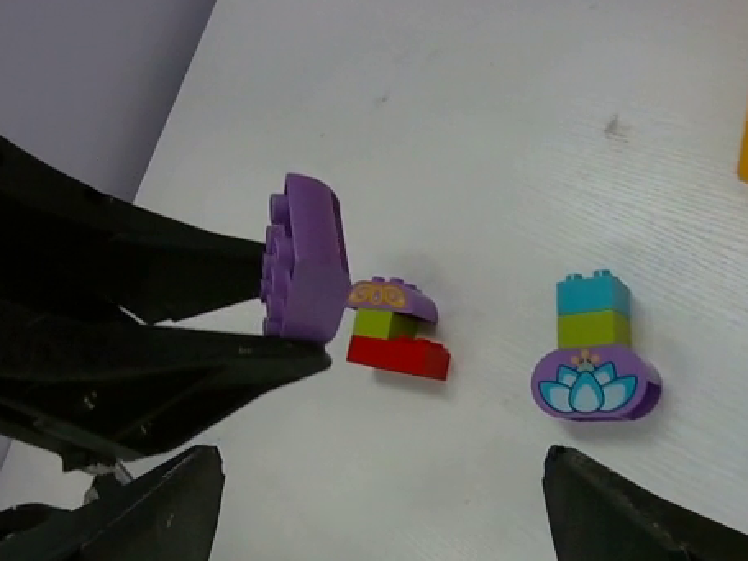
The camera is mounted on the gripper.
(1) Does the purple arched brick at (x=307, y=284) lie left or right of the jaws? Reply in plain English.
Solution: Going by the photo, left.
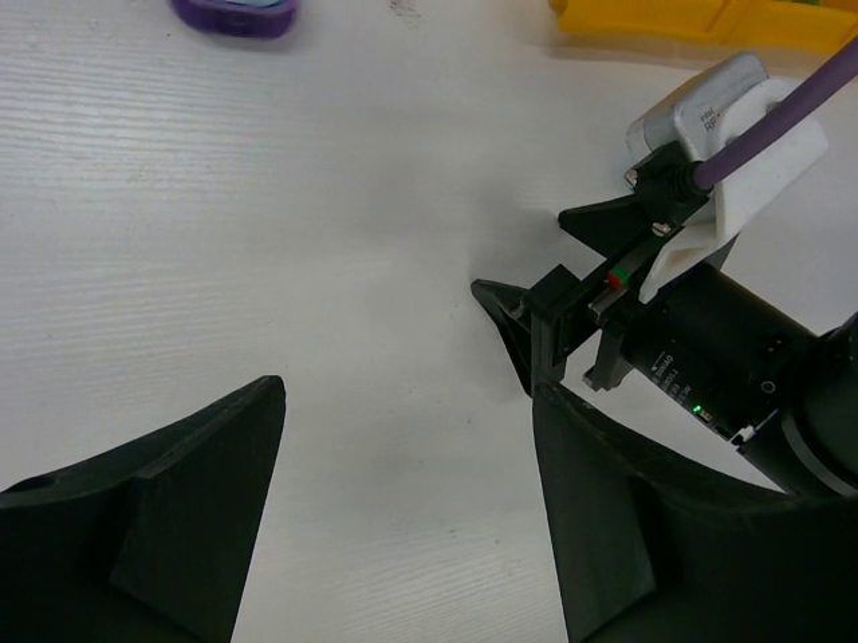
(2) Does the yellow tray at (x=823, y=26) lie left or right of the jaws? Reply in plain English.
Solution: Going by the photo, right.
